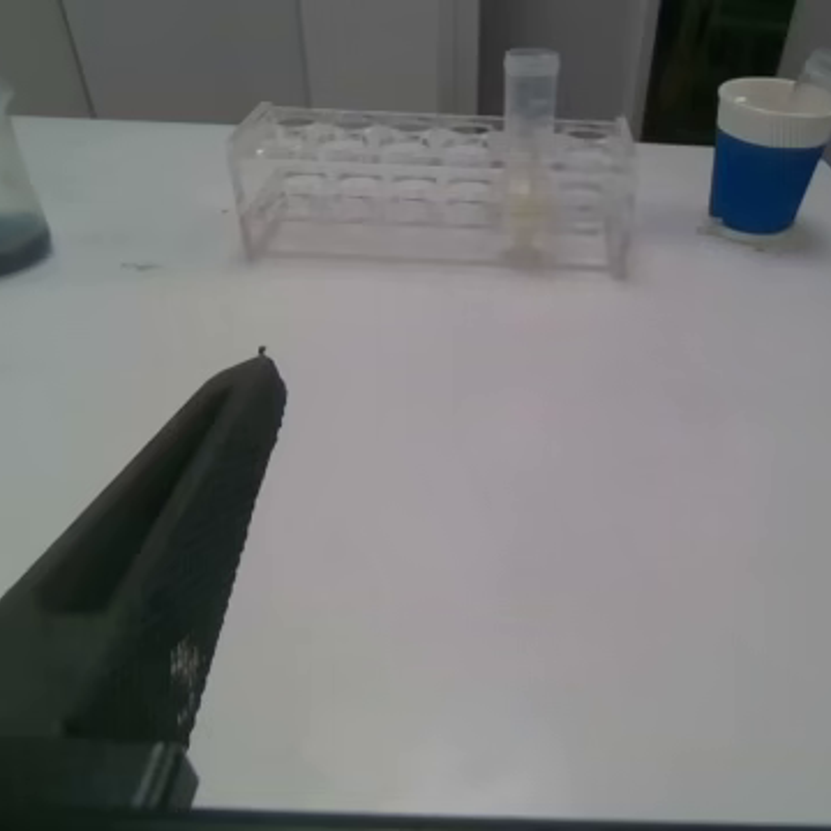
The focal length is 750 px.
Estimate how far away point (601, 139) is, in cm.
46.7
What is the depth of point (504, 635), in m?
0.262
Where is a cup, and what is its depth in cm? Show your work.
Location: (774, 123)
Edges: (769, 236), (782, 80)
Apparent size = sqrt((782 - 769)^2 + (236 - 80)^2) = 157 px
Physical size: about 10.3 cm
Distance = focal length * physical size / apparent size = 750 * 10.3 / 157 = 49.2 cm
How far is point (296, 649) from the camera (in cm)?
25.5
